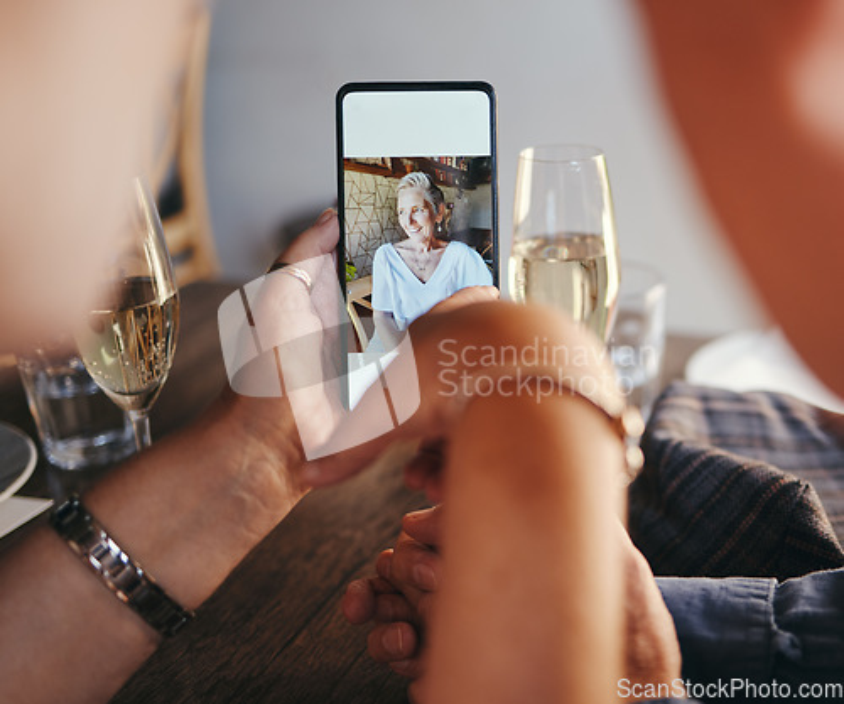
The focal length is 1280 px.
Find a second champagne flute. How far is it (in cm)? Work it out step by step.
Pixel: (134, 314)
Opposite edges: (137, 446), (144, 183)
Size in pixels = √((144 − 137)² + (446 − 183)²) = 263 px
Physical size ≈ 13.3 cm
Distance from the camera = focal length × physical size ÷ size in pixels = 1280 × 13.3 ÷ 263 = 64.7 cm
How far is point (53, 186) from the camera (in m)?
0.512
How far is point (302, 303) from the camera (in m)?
0.551
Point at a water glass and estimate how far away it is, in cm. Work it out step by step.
Pixel: (640, 335)
Opposite edges: (640, 264), (642, 416)
Size in pixels = √((642 − 640)² + (416 − 264)²) = 152 px
Physical size ≈ 9.9 cm
Distance from the camera = focal length × physical size ÷ size in pixels = 1280 × 9.9 ÷ 152 = 83.4 cm
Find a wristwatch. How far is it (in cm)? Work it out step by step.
Pixel: (117, 568)
Opposite edges: (58, 507), (178, 632)
Size in pixels = √((178 − 58)² + (632 − 507)²) = 173 px
Physical size ≈ 6.7 cm
Distance from the camera = focal length × physical size ÷ size in pixels = 1280 × 6.7 ÷ 173 = 49.6 cm
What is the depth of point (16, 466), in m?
0.708
